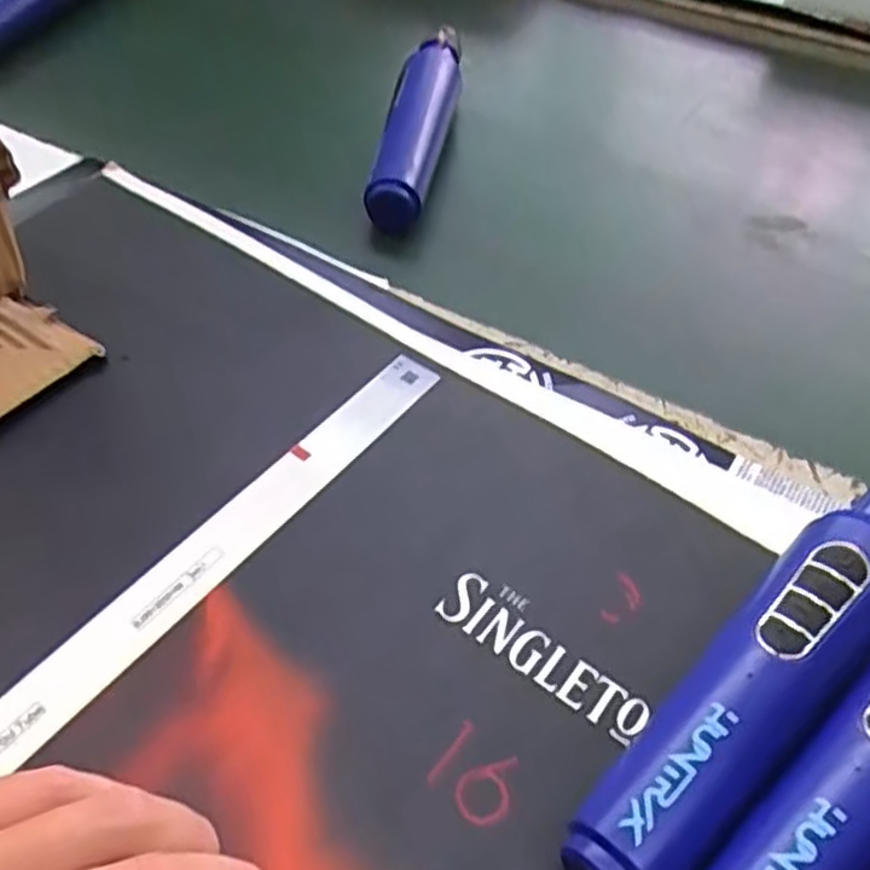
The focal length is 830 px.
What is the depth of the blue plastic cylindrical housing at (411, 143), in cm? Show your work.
Endpoints: (447, 25), (385, 234)
Actual size ≈ 13.8 cm
Size in pixels = √((447 - 385)² + (234 - 25)²) = 218 px
Depth = focal length · actual size / size in pixels = 830 · 13.8 / 218 = 52.5 cm
